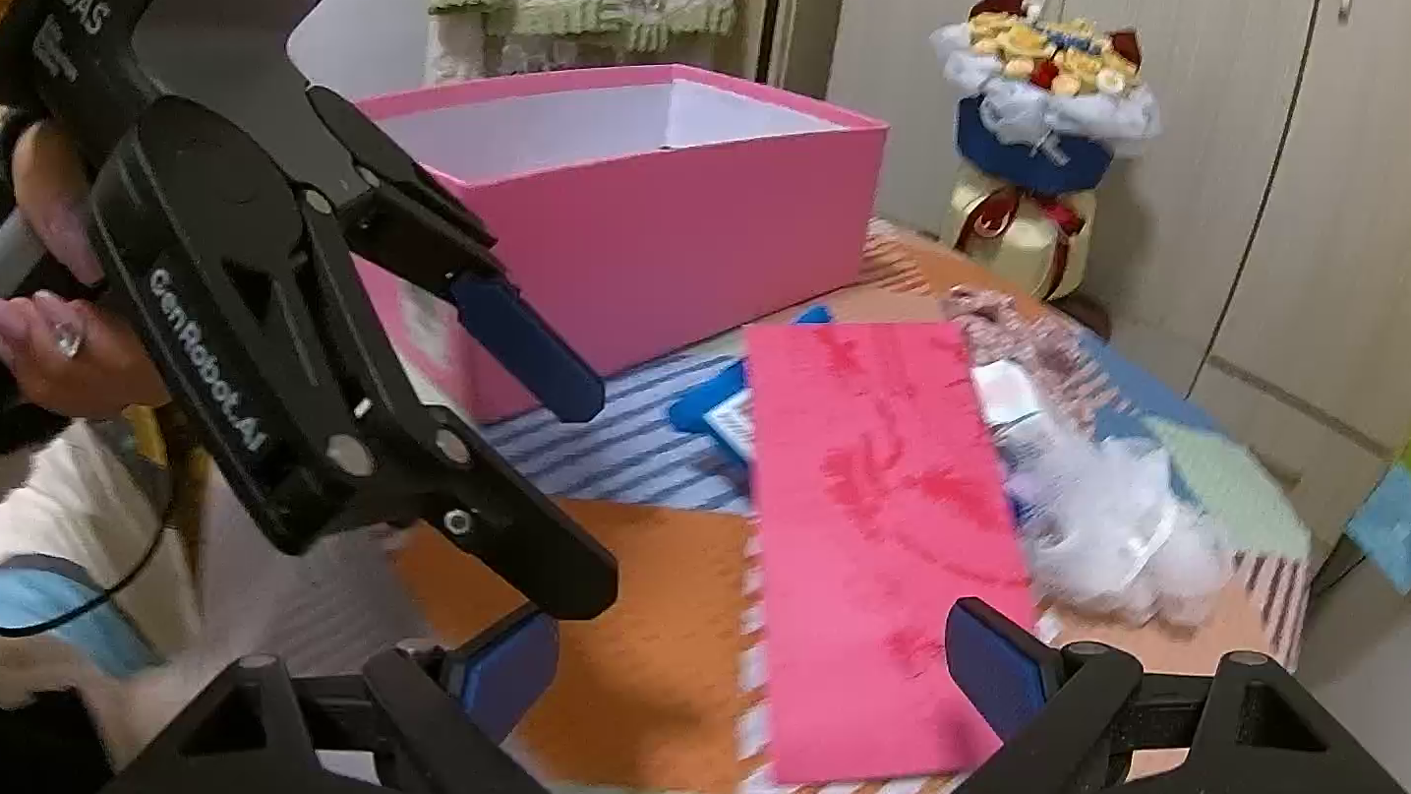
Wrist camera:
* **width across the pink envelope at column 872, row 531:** 3.5 inches
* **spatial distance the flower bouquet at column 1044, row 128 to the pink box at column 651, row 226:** 22.9 inches
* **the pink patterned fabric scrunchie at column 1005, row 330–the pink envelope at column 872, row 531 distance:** 6.6 inches
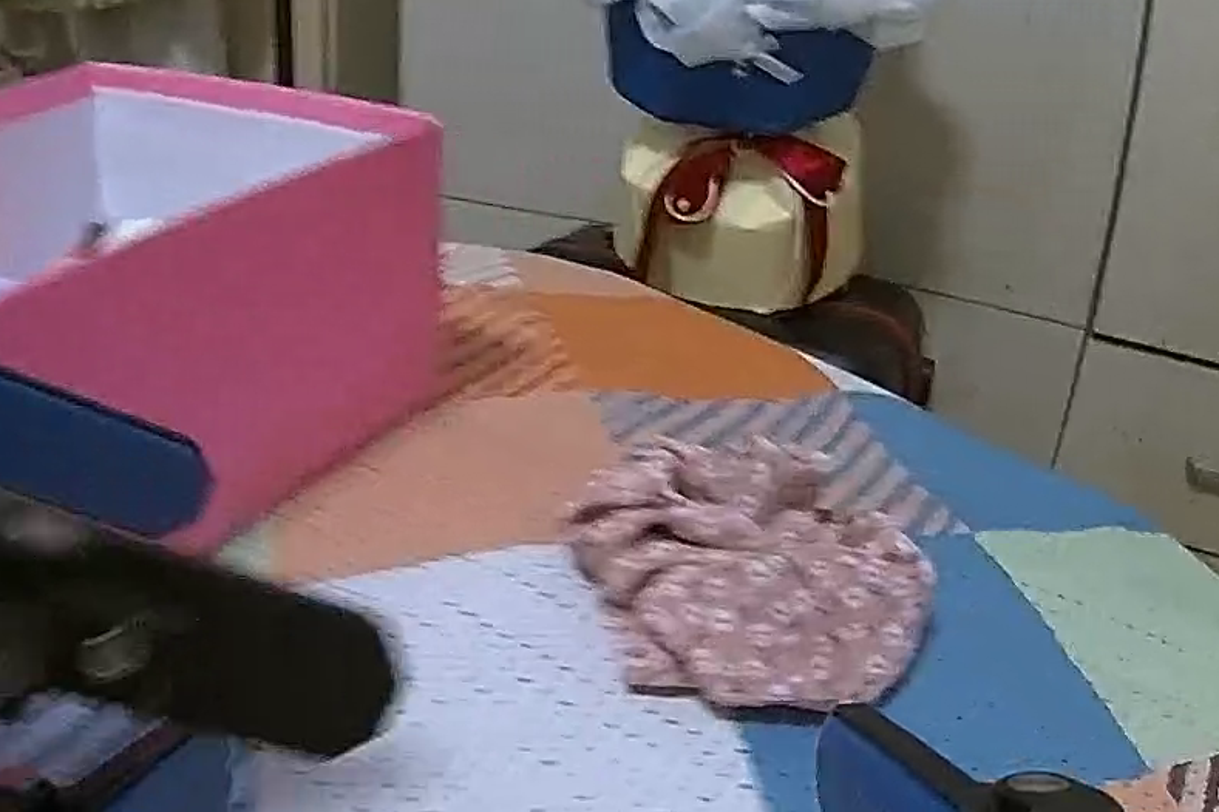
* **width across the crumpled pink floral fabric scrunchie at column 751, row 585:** 4.1 inches
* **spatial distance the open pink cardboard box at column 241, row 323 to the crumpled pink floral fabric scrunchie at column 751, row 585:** 6.5 inches
